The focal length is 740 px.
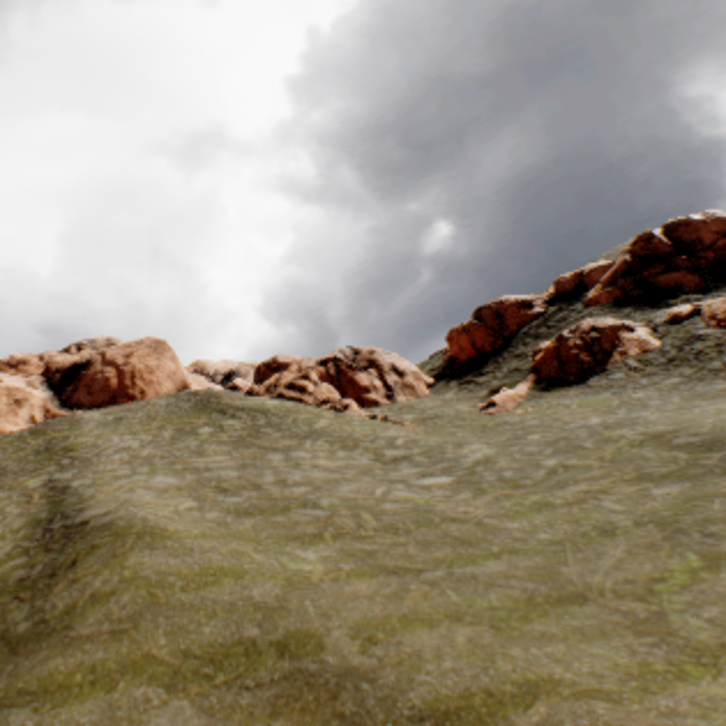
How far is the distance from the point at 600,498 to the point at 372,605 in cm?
953

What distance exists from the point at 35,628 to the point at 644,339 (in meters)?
34.7

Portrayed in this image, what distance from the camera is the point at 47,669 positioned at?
13.9m

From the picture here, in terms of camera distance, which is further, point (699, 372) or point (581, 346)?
point (581, 346)

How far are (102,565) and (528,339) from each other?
3966 centimetres

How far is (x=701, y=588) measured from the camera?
53.6 feet

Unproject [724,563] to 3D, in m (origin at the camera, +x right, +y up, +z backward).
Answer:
(7.11, -3.90, -17.31)

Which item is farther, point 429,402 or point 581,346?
point 429,402

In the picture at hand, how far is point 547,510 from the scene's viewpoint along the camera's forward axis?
23.0 metres

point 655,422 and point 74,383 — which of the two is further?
point 74,383

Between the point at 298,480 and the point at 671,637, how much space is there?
15588 mm

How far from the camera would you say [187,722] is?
40.9 ft

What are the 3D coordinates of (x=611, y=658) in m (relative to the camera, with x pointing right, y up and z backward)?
(3.85, -4.67, -13.72)

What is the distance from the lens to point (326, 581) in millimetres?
17520

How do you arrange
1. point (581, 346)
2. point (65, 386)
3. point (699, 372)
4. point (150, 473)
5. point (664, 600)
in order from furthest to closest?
point (65, 386) > point (581, 346) > point (699, 372) > point (150, 473) > point (664, 600)

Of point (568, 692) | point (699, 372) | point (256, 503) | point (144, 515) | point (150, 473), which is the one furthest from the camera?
point (699, 372)

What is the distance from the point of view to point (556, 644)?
14.3m

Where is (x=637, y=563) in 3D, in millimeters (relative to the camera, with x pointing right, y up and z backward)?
(5687, -4170, -18068)

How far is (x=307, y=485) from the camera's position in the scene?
27.4 metres

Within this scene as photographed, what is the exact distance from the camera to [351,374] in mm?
52669

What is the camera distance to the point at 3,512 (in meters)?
27.2

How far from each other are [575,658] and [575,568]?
14.6 ft

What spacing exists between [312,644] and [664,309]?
1482 inches
